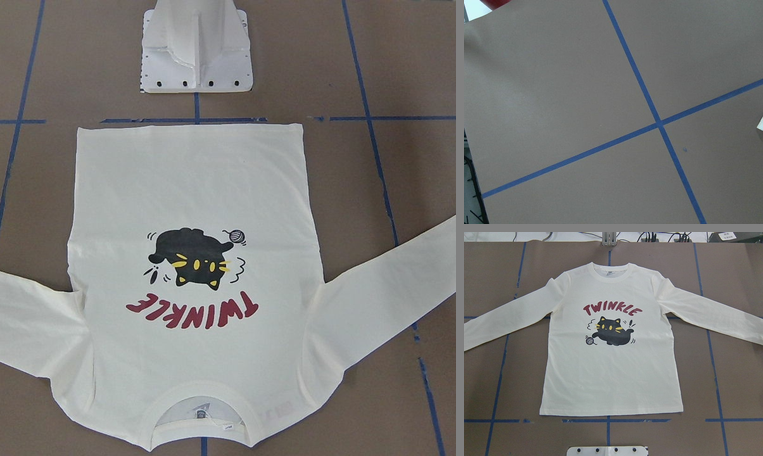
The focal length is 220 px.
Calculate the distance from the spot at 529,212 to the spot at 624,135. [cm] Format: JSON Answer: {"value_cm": 24.0}
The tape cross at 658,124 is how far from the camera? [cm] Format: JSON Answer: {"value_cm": 40.7}
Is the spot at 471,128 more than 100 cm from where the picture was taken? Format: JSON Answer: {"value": false}
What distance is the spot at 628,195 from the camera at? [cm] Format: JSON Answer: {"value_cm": 39.9}
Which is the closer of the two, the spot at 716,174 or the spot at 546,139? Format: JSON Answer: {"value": "spot at 716,174"}
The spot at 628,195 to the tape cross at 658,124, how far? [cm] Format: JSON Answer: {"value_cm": 14.2}
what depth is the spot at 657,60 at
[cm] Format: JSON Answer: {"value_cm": 42.4}
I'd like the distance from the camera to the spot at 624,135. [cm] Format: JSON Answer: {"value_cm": 41.6}
